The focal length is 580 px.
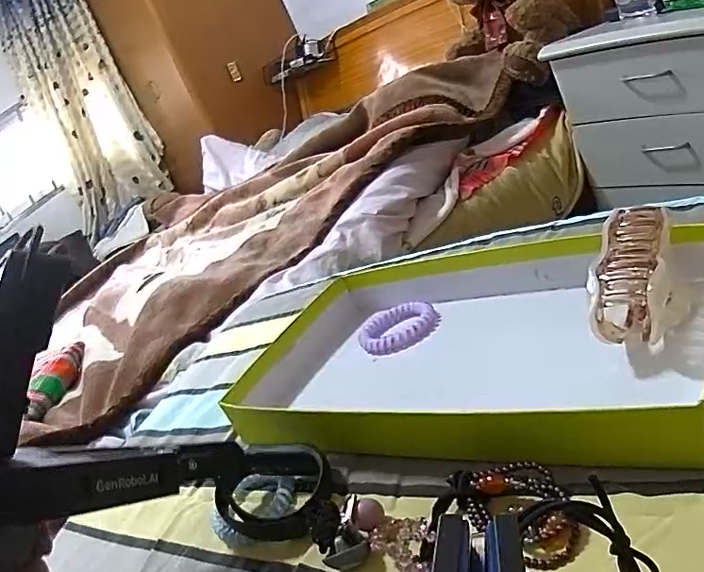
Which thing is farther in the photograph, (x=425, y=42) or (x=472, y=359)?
(x=425, y=42)

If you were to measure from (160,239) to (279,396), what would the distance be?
5.374 feet

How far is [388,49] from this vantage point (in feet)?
6.26

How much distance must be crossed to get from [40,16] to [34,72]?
0.30 metres

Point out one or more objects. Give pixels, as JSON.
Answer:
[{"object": "beaded bracelets", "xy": [538, 480]}]

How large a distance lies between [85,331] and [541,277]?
105.6cm

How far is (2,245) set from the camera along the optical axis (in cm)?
246.6

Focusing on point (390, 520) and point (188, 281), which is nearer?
point (390, 520)

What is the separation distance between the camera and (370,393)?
33.6 centimetres

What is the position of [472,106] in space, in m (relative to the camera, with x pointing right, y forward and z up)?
(0.238, 1.173, 0.386)

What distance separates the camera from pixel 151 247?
196.4cm

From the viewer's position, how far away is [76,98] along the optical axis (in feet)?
8.46

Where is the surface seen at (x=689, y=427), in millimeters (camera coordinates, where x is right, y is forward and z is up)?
(117, 174, -47)

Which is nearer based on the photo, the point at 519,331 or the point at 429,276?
the point at 519,331

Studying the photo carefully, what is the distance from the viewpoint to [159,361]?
75.3 cm

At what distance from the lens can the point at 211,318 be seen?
0.80m

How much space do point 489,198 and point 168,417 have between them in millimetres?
725

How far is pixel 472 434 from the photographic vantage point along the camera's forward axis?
239 mm
